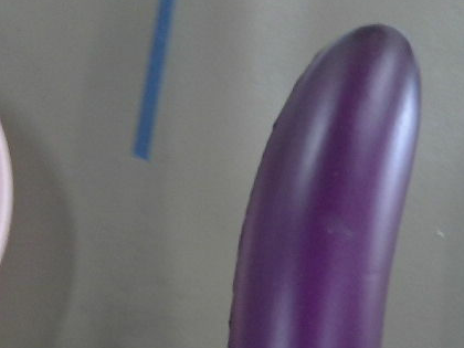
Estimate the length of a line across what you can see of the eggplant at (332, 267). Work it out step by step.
Real size ≈ 3.1 cm
Opposite edges: (239, 255), (388, 275)
Apparent size = √((388 - 239)² + (275 - 255)²) = 150 px
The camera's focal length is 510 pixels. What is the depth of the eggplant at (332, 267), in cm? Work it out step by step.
Distance from the camera = focal length × real size / apparent size = 510 × 3.1 / 150 = 10.5 cm
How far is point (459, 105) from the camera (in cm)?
34.0
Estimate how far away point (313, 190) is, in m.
0.098
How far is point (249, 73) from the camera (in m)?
0.324
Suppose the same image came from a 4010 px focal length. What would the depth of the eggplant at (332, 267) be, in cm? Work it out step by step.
Distance from the camera = focal length × real size / apparent size = 4010 × 3.1 / 150 = 82.9 cm
